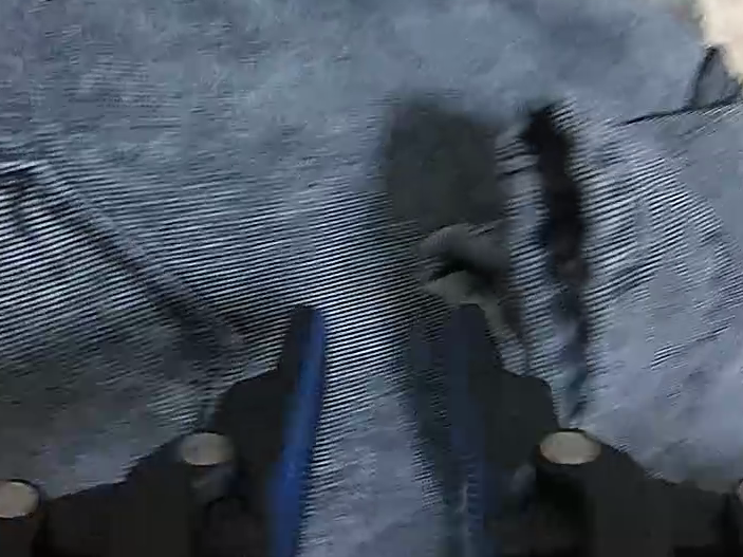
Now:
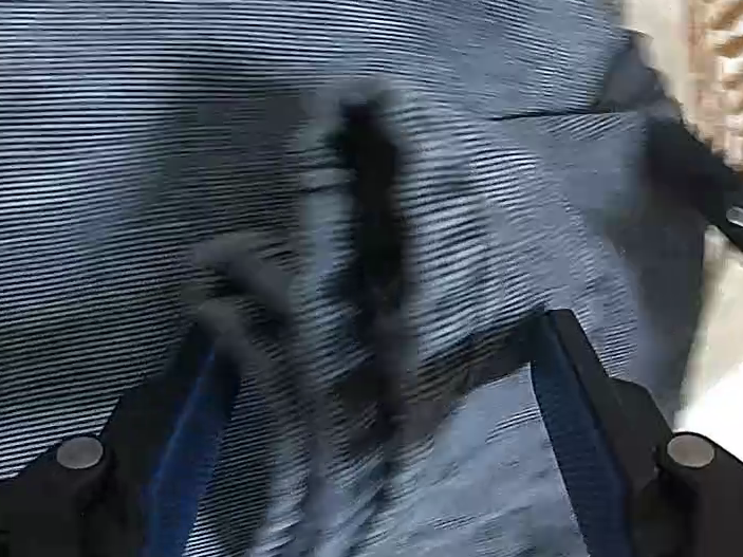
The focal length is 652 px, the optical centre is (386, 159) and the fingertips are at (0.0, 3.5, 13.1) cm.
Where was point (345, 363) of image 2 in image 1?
[548, 292]
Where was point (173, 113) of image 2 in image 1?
[394, 143]
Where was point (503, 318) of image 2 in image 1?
[651, 262]
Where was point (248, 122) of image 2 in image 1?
[449, 146]
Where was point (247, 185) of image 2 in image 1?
[454, 192]
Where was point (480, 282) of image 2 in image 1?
[632, 235]
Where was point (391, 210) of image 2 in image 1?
[565, 188]
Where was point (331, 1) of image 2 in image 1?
[493, 52]
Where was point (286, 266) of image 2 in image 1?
[495, 239]
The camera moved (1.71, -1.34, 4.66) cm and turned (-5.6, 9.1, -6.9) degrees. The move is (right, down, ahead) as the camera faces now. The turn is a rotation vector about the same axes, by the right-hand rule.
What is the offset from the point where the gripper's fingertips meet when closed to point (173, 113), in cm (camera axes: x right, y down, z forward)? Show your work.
Same point in image 1: (394, 143)
Lens distortion: small
With the camera's turn undone = (394, 143) rotated by (5.6, -9.1, 6.9) degrees = (295, 73)
Disparity in x = 295 − 173 = 122 px
Pixels from centre = 295 − 386 = -91 px
Depth = (focal length × move right − pixels from centre × move ahead) / disparity = (652 × 1.71 − (-91) × 4.66) / 122 = (1114.92 − (-424.06)) / 122 = 1538.98 / 122 = 12.6 cm
Right of the camera = (x − centre x) × depth / focal length = (173 − 386) × 12.6 / 652 = -4.1 cm
Down from the camera = (y − centre y) × depth / focal length = (113 − 159) × 12.6 / 652 = -0.9 cm
From the fingertips = (right, down, depth) − fingertips = (-4.1, -0.9, 12.6) − (0.0, 3.5, 13.1) = (-4.1, -4.4, -0.5) cm
Between the fingers? no
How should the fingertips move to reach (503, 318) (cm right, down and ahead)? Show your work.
Same point in image 1: (651, 262)
Lens distortion: large, but it has little effect on this depth
With the camera's turn undone = (651, 262) rotated by (5.6, -9.1, 6.9) degrees = (525, 217)
Disparity in y = 217 − 318 = -101 px
Pixels from centre = 217 − 159 = 58 px
Depth = (focal length × move down − pixels from centre × move ahead) / disparity = (652 × (-1.34) − 58 × 4.66) / (-101) = (-873.68 − 270.28) / (-101) = -1143.96 / (-101) = 11.3 cm
Right of the camera ≈ 2.1 cm
Down from the camera ≈ 2.9 cm
From the fingertips = (right, down, depth) − fingertips = (2.1, 2.9, 11.3) − (0.0, 3.5, 13.1) = (2.1, -0.6, -1.8) cm
Between the fingers? maybe
